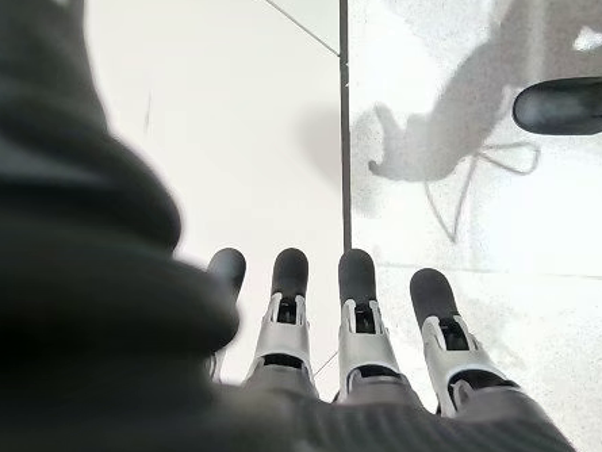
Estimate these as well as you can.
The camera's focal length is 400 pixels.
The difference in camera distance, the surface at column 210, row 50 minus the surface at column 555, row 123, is -19.9 centimetres.
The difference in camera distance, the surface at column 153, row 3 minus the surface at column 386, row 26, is -36.3 centimetres.
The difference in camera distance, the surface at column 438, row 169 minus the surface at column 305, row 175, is 11.8 centimetres.
